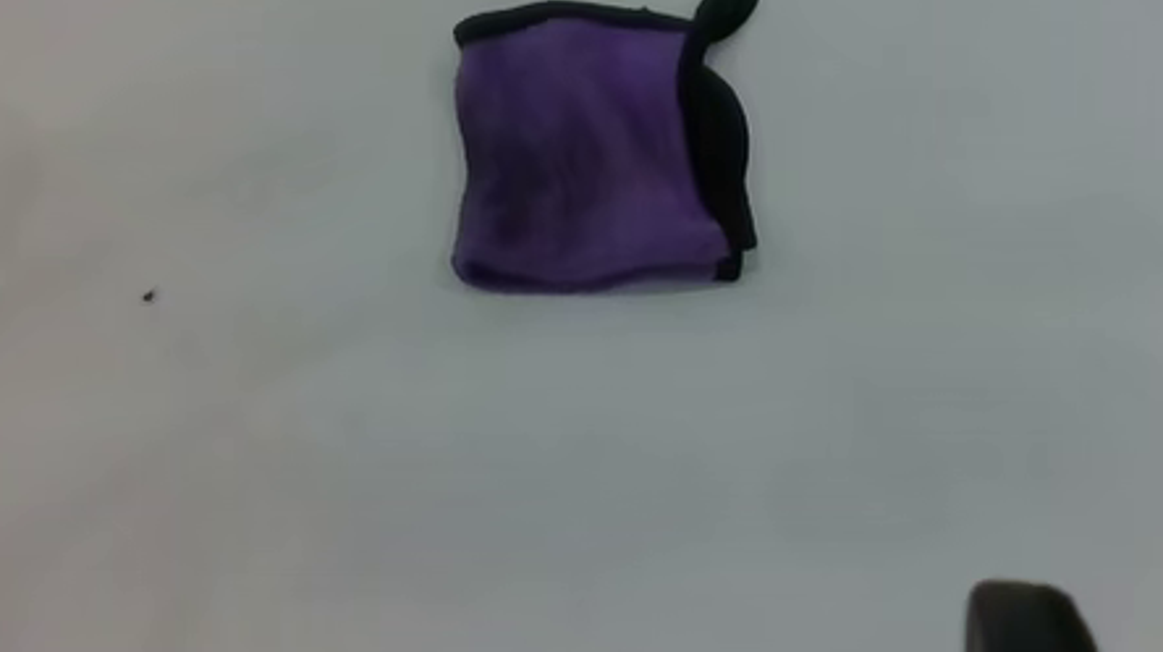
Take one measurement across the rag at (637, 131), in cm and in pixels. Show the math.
True size ≈ 10.7 cm
Endpoints: (460, 130), (749, 133)
Apparent size = √((749 - 460)² + (133 - 130)²) = 289 px
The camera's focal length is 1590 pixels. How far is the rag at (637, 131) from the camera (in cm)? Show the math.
Distance from the camera = focal length × true size / apparent size = 1590 × 10.7 / 289 = 58.9 cm
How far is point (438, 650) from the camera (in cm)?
49.8
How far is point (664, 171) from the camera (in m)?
0.577
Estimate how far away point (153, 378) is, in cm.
55.7
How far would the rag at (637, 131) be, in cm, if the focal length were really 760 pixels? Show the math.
Distance from the camera = focal length × true size / apparent size = 760 × 10.7 / 289 = 28.1 cm
